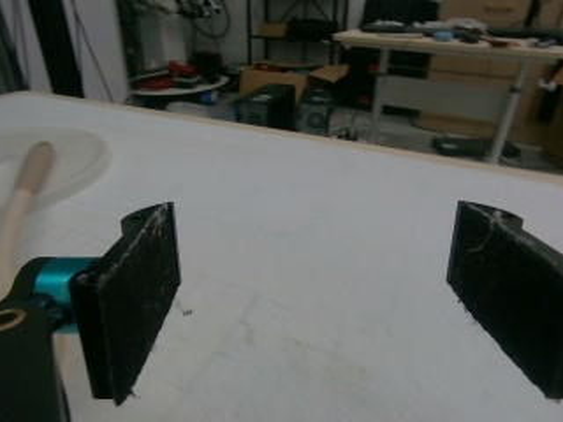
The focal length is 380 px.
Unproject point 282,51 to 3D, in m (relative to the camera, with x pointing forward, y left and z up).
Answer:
(3.338, -0.006, 1.394)

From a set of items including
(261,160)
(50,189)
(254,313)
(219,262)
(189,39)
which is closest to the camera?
(254,313)

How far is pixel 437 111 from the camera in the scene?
1.907 m

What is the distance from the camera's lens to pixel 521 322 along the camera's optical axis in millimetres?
75

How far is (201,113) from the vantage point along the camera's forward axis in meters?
2.781

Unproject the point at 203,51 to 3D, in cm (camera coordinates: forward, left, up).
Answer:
(337.0, 69.6, 141.4)

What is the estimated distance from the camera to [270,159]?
41.3 centimetres

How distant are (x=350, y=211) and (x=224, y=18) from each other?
3.487m

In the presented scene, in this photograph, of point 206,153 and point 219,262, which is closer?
point 219,262

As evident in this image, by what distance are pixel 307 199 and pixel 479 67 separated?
221.9 centimetres

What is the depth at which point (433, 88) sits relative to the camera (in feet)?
6.137

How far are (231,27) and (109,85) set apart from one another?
60.42 inches

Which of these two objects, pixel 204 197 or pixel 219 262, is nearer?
pixel 219 262

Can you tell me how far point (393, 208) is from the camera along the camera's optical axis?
1.068 ft

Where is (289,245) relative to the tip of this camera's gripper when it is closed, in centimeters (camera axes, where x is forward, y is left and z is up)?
(16.3, 0.1, -1.8)

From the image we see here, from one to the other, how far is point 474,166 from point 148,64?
3140 millimetres

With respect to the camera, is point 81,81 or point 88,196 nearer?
point 88,196

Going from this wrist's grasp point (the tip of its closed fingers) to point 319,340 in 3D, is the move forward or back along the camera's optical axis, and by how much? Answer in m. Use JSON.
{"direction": "forward", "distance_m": 0.090}

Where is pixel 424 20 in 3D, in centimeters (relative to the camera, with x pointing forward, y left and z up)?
(248.0, -92.8, 123.8)

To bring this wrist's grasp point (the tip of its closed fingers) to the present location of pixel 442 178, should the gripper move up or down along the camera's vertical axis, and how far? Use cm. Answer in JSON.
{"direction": "up", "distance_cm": 3.8}

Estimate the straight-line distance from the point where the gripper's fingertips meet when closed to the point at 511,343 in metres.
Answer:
0.057

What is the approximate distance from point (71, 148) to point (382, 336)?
364mm

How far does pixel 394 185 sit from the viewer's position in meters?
0.363

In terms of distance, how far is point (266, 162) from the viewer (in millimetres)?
404

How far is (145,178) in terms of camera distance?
0.366m

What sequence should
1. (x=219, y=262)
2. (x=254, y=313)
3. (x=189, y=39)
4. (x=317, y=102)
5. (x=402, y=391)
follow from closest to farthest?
(x=402, y=391)
(x=254, y=313)
(x=219, y=262)
(x=317, y=102)
(x=189, y=39)

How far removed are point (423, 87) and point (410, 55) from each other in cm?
71.9
